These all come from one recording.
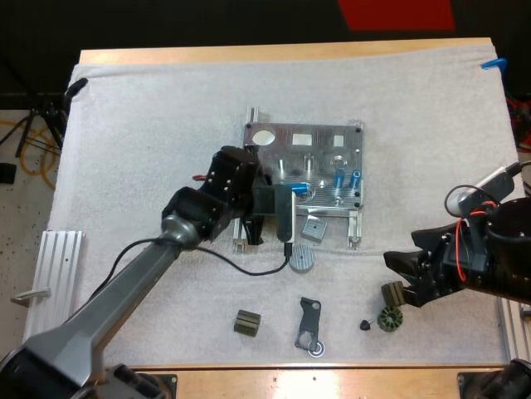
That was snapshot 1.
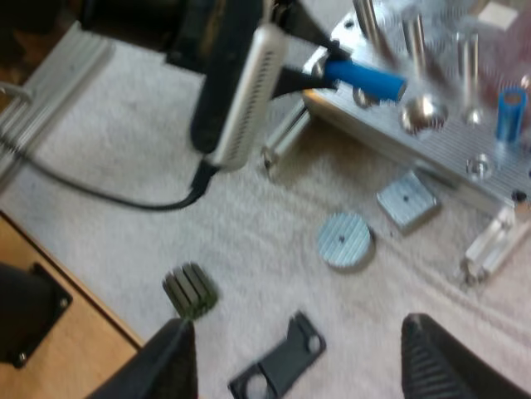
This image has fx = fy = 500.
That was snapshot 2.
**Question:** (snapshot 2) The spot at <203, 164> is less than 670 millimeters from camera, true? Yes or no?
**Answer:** yes

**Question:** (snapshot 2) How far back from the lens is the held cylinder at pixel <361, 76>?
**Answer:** about 372 millimeters

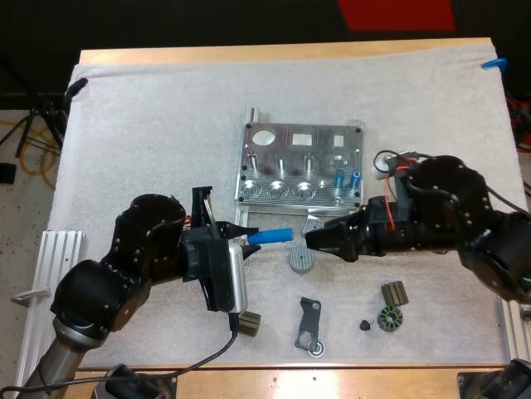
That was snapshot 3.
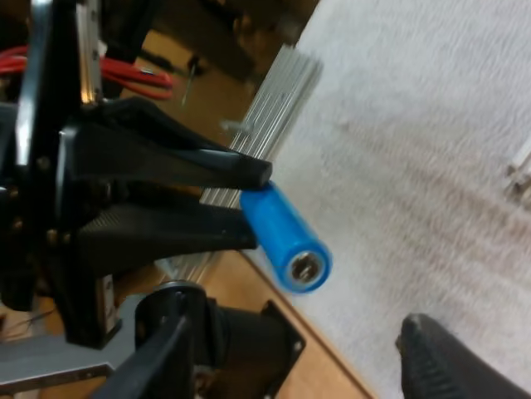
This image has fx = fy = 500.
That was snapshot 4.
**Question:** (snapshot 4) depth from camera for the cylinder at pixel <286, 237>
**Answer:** about 163 millimeters

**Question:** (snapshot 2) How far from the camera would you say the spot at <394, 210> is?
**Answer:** about 444 millimeters

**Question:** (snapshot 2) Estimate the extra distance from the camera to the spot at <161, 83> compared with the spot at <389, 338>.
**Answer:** about 207 millimeters

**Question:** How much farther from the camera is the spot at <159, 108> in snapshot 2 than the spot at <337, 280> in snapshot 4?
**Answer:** 104 millimeters

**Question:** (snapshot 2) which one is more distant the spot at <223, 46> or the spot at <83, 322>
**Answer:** the spot at <83, 322>

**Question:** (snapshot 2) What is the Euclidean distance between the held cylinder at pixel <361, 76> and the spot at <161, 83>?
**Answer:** about 342 millimeters

